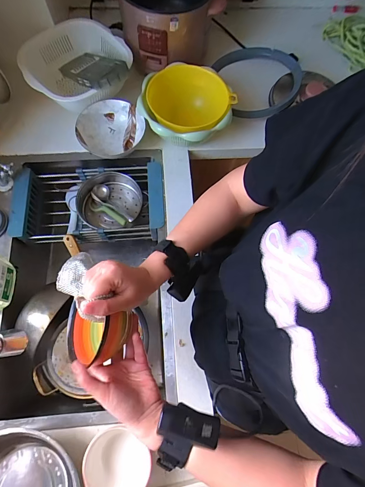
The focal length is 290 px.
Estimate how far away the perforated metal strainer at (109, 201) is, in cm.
77.8
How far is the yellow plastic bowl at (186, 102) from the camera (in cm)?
77.0
